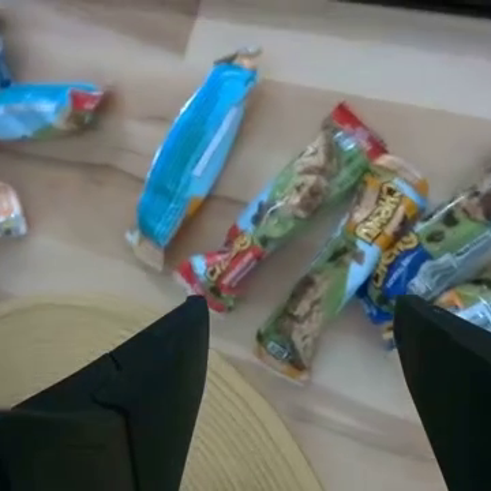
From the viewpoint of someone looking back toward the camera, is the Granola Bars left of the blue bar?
yes

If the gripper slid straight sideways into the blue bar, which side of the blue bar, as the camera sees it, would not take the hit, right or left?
left

